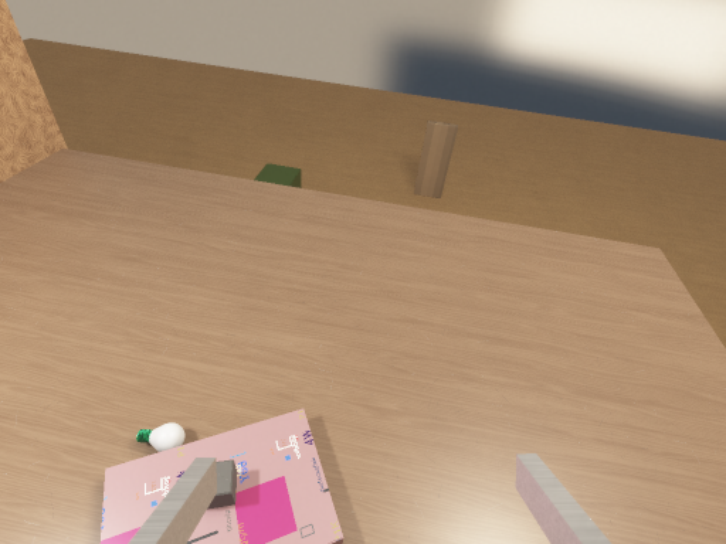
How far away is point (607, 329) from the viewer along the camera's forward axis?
643 millimetres

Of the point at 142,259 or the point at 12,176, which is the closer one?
the point at 142,259

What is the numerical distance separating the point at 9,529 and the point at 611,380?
719 millimetres

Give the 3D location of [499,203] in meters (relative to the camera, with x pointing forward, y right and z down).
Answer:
(2.788, 0.957, -0.481)

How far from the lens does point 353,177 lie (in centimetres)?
287.7

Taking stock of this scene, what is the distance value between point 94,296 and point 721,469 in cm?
86.8

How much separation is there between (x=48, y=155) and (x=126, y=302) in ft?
1.83

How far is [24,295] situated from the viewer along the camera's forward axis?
0.59m

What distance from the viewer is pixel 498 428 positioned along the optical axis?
0.50 meters

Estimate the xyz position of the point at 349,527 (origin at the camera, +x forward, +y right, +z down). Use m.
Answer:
(0.401, -0.014, 0.257)

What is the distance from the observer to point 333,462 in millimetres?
448

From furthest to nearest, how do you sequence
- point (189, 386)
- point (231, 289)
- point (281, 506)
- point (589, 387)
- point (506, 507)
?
point (231, 289) → point (589, 387) → point (189, 386) → point (506, 507) → point (281, 506)

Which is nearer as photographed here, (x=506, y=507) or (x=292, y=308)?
(x=506, y=507)

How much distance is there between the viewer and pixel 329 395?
509mm

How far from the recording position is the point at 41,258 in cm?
65.0

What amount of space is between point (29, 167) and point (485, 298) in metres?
0.98

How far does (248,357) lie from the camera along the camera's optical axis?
0.54m
